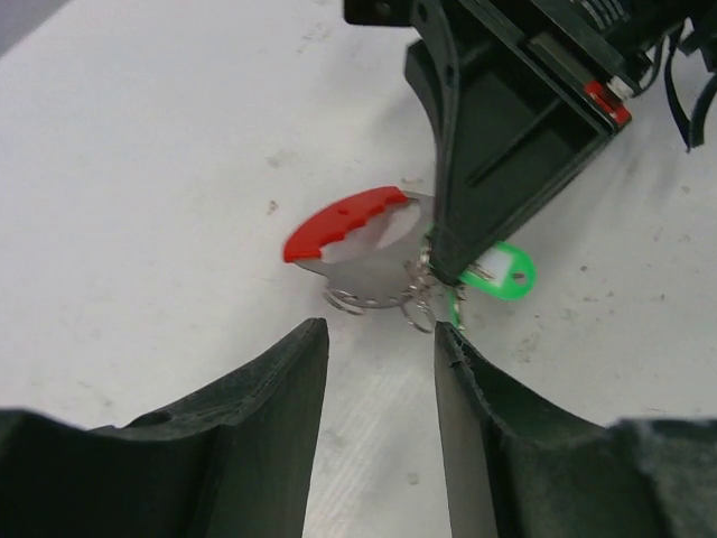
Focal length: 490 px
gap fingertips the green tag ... 64 millimeters
